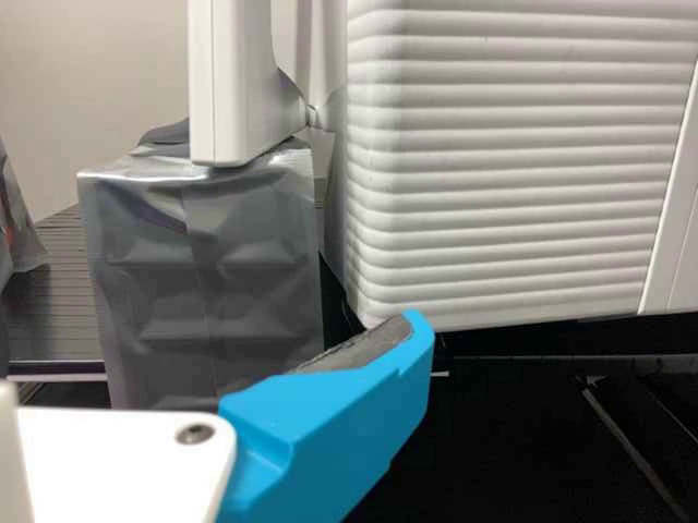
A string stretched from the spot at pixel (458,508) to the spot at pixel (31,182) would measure 1005 mm.
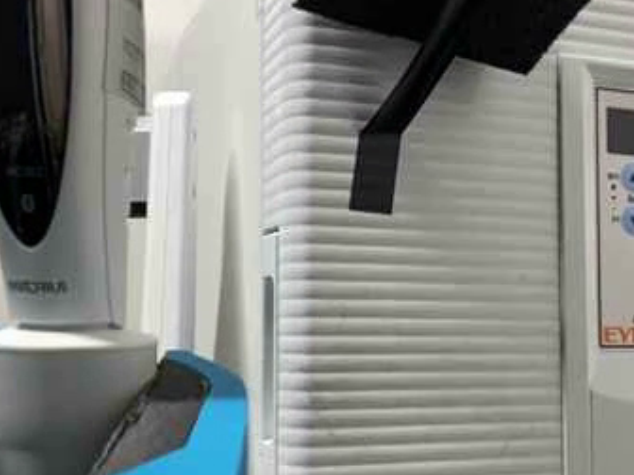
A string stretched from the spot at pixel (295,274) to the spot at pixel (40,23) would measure 232 mm.
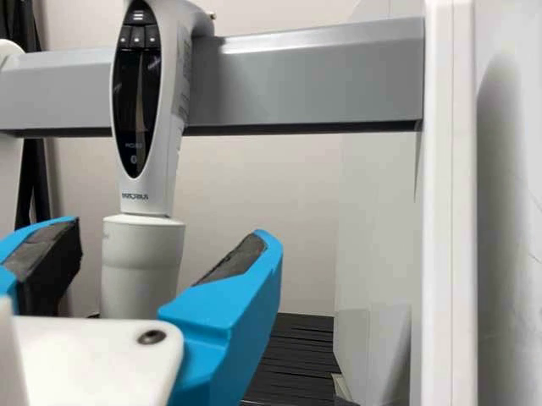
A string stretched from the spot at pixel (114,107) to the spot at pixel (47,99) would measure 82 mm.
